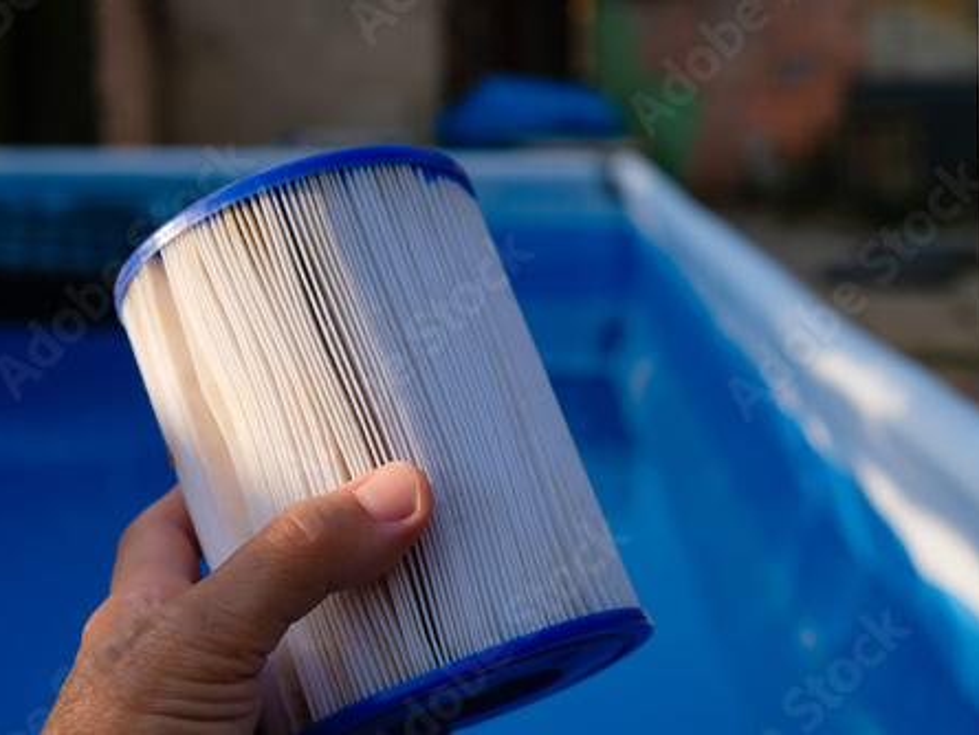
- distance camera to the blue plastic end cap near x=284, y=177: 449 millimeters
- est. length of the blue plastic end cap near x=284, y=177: 98 millimeters
